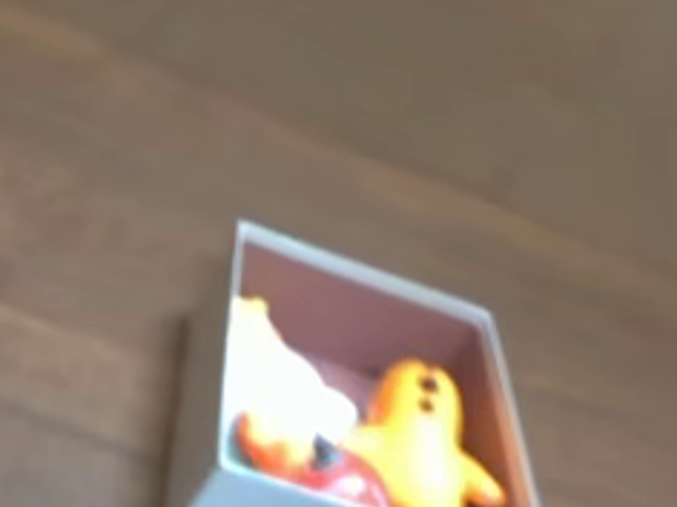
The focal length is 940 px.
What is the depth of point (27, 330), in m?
0.585
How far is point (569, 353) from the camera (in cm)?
81.0
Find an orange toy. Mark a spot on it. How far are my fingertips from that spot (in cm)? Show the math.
Where the fingertips would meet: at (246, 455), depth ≈ 9.5 cm
Orange toy: at (434, 479), depth ≈ 53.7 cm
Ahead = object depth - fingertip depth = 53.7 - 9.5 = 44.2 cm
Right of the fingertips ≈ 10.4 cm
Down from the fingertips ≈ 17.1 cm
Total distance = √(ahead² + right² + down²) = √(44.2² + 10.4² + 17.1²) = 48.5 cm
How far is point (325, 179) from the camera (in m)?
0.870
